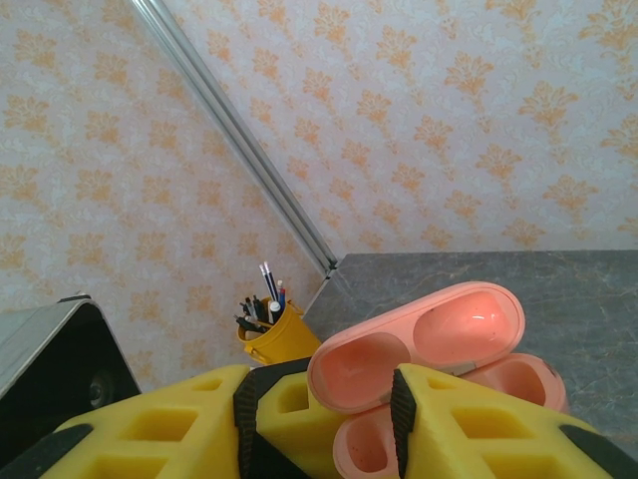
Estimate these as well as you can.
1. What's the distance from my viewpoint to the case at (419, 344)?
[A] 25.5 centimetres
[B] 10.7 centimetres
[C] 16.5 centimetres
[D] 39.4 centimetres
B
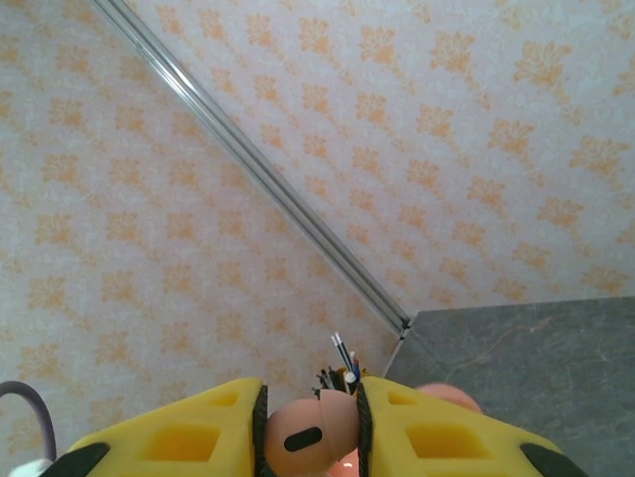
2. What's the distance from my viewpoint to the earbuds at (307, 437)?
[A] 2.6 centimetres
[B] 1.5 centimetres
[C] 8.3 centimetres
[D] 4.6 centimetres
C
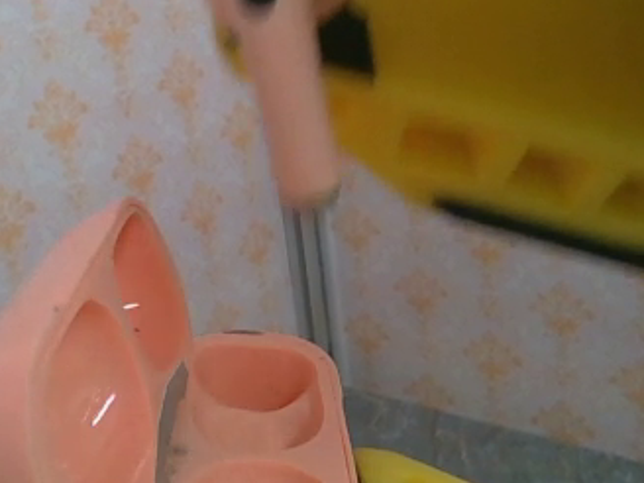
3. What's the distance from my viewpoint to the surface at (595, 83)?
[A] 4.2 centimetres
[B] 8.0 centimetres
B
